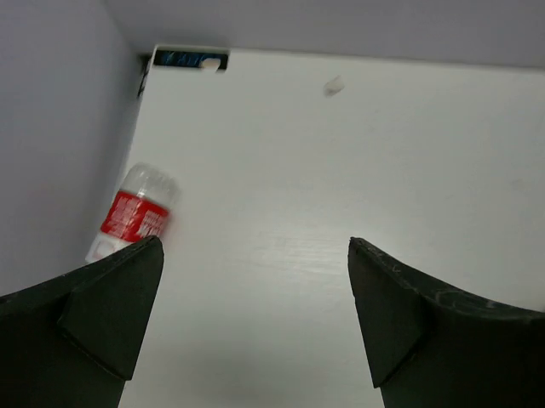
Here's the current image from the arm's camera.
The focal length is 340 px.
**Question:** Toward the small white scrap at x=334, y=87: must the red label at x=134, y=218 shift left or right in the frame?
**Answer:** Right

**Question:** Regarding the picture, is the red label at x=134, y=218 down or up from the small white scrap at x=334, y=87?
**Answer:** Down

**Question:** With the gripper camera view in mind, would the red label at x=134, y=218 be narrower than 3cm?
**Answer:** No

